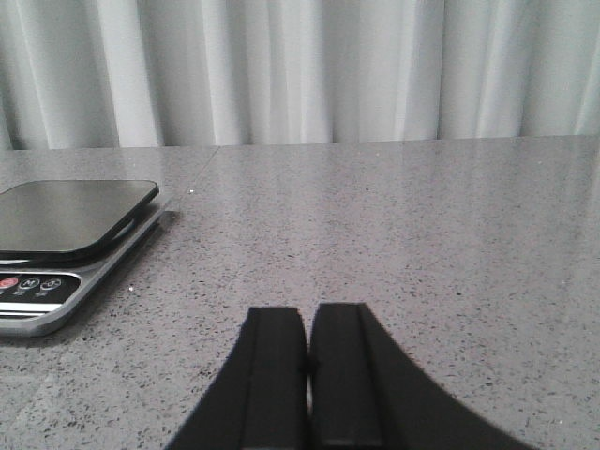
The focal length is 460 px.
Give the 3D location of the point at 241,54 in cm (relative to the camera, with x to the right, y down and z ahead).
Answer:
(-8.1, -23.2, 67.4)

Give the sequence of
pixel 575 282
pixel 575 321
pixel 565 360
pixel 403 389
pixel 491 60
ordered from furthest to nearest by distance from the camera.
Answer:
pixel 491 60, pixel 575 282, pixel 575 321, pixel 565 360, pixel 403 389

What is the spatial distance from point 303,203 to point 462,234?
6.14 inches

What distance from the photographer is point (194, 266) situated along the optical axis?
0.351 metres

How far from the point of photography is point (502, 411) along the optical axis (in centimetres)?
21.5

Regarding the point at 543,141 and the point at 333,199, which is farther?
the point at 543,141

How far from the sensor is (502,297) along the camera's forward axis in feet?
0.983

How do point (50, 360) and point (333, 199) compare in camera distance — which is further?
point (333, 199)

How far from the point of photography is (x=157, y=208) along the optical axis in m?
0.411

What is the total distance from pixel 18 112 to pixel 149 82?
0.759 feet

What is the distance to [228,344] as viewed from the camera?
265 millimetres

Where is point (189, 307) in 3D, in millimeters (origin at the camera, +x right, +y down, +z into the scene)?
(-70, 61, 302)

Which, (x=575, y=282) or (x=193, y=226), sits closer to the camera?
(x=575, y=282)

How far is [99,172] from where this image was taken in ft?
1.975

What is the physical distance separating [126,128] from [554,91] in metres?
0.639

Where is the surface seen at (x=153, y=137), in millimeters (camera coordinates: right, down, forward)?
(-227, -121, 731)

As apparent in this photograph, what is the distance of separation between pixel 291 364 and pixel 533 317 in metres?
0.245

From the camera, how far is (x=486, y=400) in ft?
0.725

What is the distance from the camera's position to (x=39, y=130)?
750mm

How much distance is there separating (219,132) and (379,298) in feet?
1.547

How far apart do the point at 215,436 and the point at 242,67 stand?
667 mm

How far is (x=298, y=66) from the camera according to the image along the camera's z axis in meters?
0.666

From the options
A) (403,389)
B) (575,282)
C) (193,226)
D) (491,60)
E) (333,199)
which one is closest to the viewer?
(403,389)
